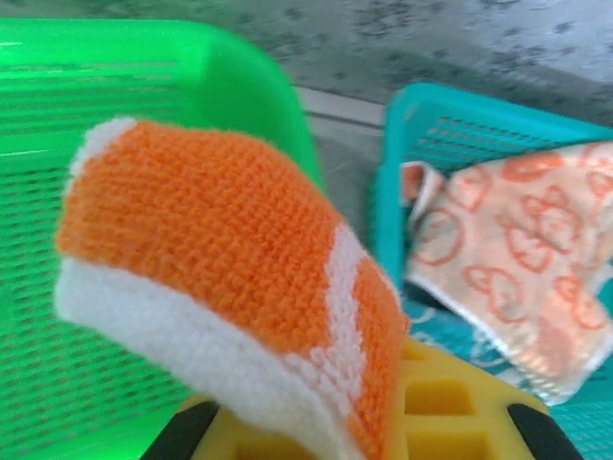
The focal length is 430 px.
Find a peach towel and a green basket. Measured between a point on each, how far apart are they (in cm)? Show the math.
Peach towel: pixel (517, 238), depth ≈ 35.1 cm
Green basket: pixel (79, 399), depth ≈ 26.0 cm
Offset in the image plane ≈ 31.5 cm
Depth offset = 35.1 − 26.0 = 9.1 cm
Distance = √(offset in the image plane² + depth offset²) = √(31.5² + 9.1²) = 32.8 cm
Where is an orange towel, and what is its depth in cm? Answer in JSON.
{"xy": [210, 260], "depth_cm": 4.9}
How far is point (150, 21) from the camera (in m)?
0.231
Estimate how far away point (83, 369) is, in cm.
26.3
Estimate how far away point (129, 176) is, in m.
0.050
